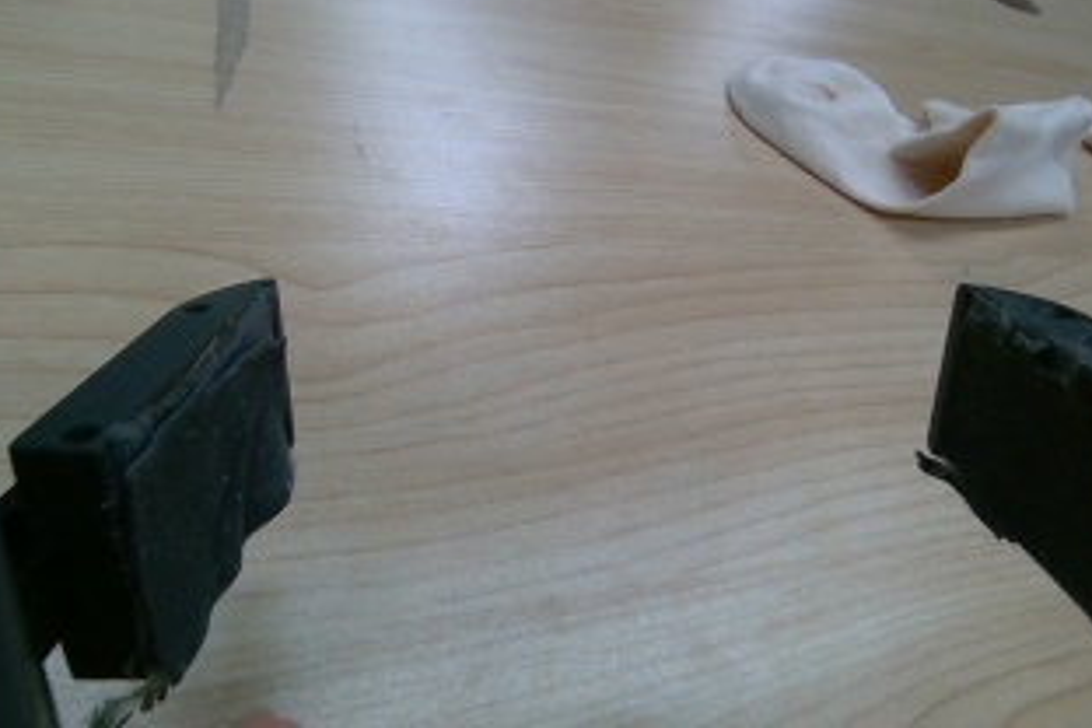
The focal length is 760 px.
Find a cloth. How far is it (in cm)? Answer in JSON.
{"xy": [981, 166], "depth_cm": 23.5}
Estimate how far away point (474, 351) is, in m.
0.16
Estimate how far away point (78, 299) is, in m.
0.14
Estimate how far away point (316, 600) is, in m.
0.12
